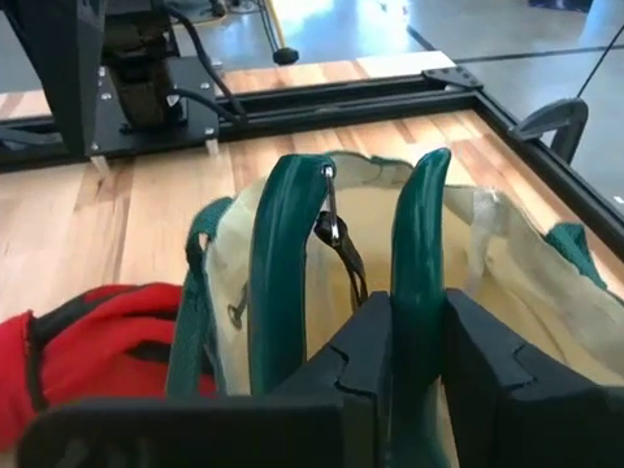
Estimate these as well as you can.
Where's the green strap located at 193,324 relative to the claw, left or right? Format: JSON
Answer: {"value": "left"}
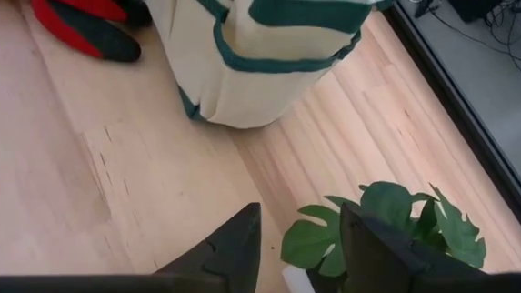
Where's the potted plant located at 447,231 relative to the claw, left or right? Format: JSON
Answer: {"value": "right"}
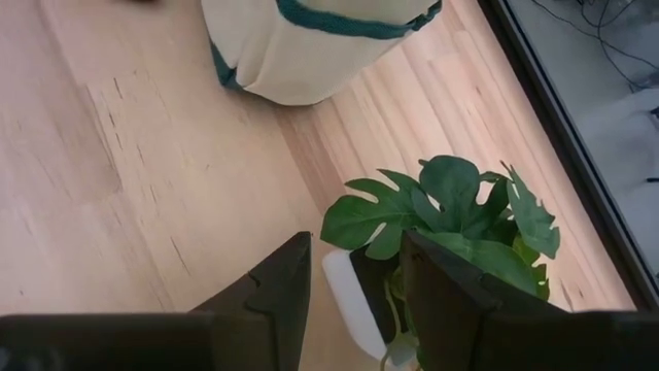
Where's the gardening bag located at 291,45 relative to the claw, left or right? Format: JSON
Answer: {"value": "left"}
